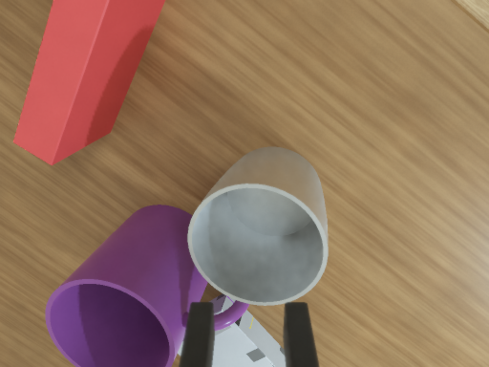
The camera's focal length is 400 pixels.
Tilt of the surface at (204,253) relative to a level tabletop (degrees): 89°
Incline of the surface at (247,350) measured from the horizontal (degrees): 0°
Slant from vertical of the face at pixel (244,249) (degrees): 5°
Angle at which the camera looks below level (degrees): 64°
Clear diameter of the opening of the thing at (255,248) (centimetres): 7.9 centimeters
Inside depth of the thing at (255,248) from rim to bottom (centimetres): 7.3 centimeters
